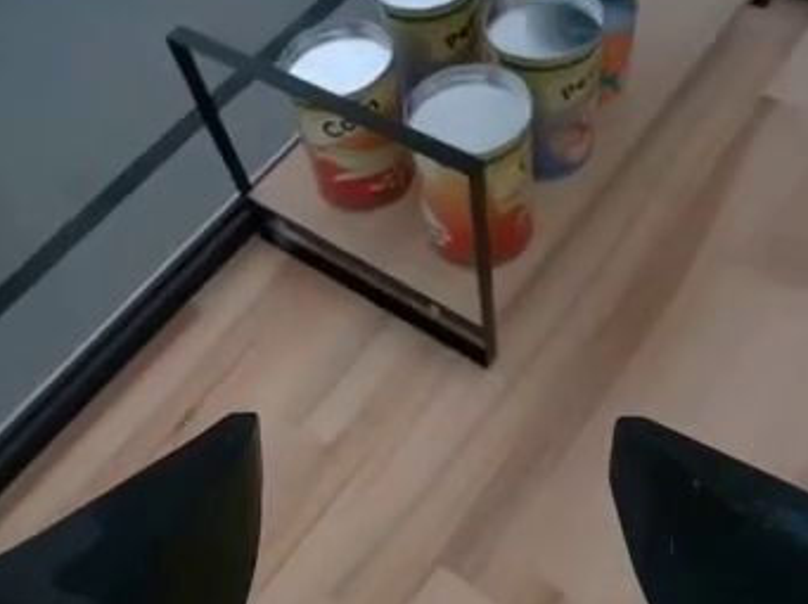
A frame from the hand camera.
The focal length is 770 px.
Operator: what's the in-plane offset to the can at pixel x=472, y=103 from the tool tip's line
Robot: Right by 3.8 centimetres, up by 2.8 centimetres
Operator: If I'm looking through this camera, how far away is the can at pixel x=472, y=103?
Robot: Around 40.5 centimetres
